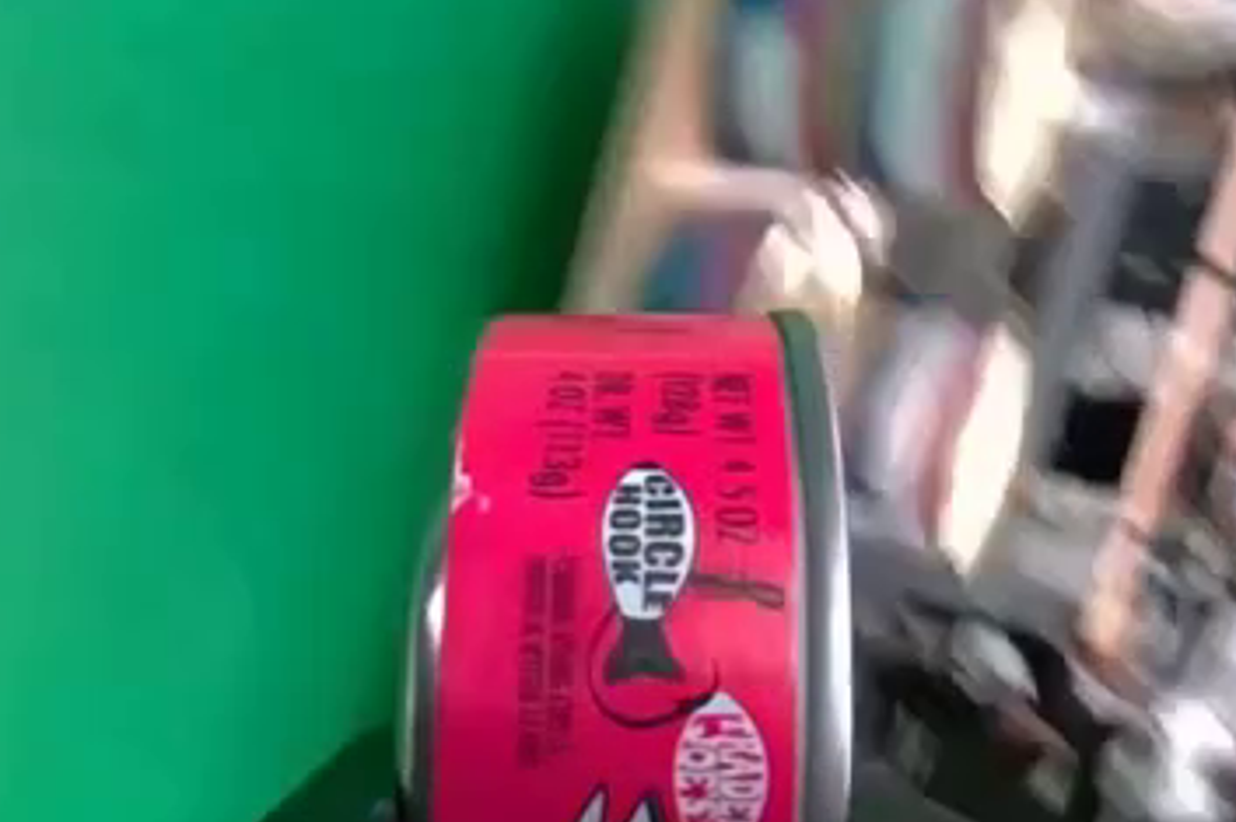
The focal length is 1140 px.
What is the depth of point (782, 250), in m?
0.32
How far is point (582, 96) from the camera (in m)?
0.36
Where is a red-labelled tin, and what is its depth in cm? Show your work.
Position in the image: (618, 722)
Endpoints: (405, 704), (849, 728)
Apparent size = √((849 - 405)² + (728 - 704)²) = 445 px
Real size ≈ 3.3 cm
Depth = focal length · real size / apparent size = 1140 · 3.3 / 445 = 8.5 cm
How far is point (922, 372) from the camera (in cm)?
37.1
